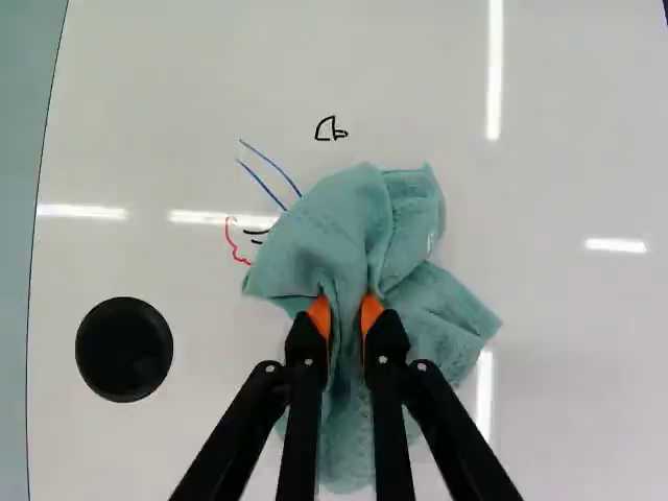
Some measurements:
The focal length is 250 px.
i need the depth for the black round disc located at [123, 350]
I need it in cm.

21.3 centimeters

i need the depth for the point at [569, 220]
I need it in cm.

21.5 centimeters

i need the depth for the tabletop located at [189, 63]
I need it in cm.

22.6 centimeters

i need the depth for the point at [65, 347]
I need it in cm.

21.6 centimeters

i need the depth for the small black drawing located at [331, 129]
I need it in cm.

22.2 centimeters

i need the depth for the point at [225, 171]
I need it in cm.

22.2 centimeters

